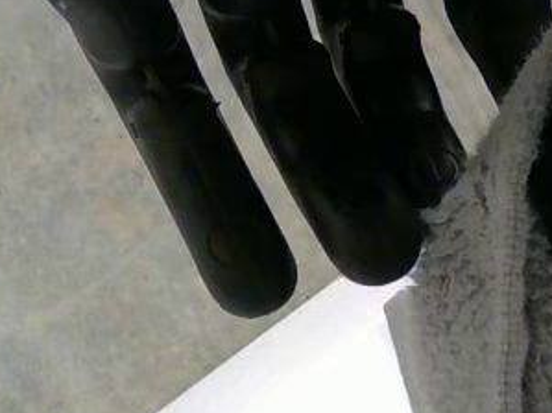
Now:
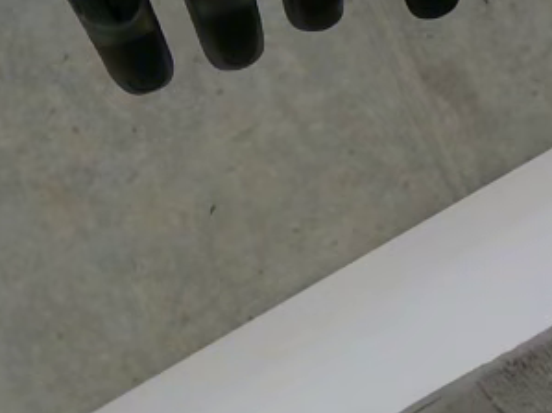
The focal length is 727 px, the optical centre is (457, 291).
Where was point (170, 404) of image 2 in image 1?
[241, 388]
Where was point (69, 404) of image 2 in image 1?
[149, 396]
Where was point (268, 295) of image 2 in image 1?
[322, 274]
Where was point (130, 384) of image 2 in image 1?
[203, 371]
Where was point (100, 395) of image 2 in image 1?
[177, 384]
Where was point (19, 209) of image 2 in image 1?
[79, 217]
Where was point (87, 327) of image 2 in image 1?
[156, 322]
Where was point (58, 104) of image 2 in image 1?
[100, 112]
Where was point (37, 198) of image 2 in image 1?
[94, 205]
